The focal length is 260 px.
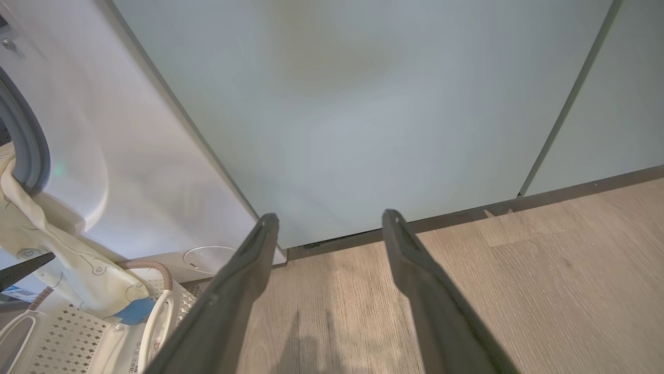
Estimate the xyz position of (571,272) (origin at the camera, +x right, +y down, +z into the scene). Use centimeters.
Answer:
(41.2, 14.4, 41.2)

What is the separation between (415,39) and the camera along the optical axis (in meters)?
0.22

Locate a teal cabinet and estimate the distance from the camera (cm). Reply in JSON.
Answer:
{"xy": [363, 103], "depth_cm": 25.5}

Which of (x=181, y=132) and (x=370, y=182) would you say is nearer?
(x=181, y=132)

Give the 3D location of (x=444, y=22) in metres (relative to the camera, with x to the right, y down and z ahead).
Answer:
(0.096, -0.140, 0.208)

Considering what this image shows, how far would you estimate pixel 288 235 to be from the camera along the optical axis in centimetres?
41.8

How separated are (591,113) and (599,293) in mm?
296

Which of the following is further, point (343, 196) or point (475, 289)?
point (475, 289)

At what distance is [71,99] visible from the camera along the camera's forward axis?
213mm

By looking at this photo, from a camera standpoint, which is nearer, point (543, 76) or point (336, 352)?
point (543, 76)

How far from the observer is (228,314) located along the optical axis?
6.6 cm

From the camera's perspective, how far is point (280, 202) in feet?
1.16

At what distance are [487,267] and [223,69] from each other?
50.6 cm

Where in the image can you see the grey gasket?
(26, 140)

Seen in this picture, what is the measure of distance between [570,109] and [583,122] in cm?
4.2

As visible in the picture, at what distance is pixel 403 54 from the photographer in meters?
0.22

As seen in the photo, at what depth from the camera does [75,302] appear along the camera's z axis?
1.271 ft

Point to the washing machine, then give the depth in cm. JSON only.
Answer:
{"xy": [103, 155], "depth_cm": 26.0}

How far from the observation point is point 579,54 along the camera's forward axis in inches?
9.56

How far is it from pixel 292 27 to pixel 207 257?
396 millimetres
